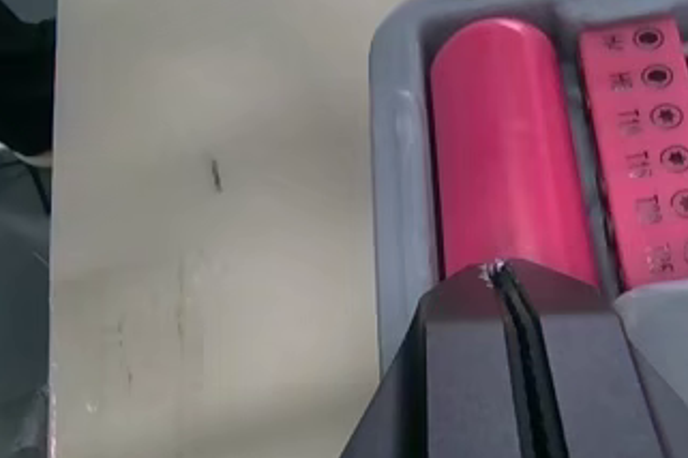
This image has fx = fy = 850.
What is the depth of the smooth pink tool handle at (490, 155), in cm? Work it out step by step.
Real size ≈ 2.1 cm
Edges: (436, 160), (572, 149)
Size in pixels = √((572 - 436)² + (160 - 149)²) = 136 px
Distance = focal length · real size / size in pixels = 850 · 2.1 / 136 = 13.1 cm
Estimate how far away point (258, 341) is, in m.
0.137
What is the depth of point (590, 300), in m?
0.089
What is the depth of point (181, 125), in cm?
16.2
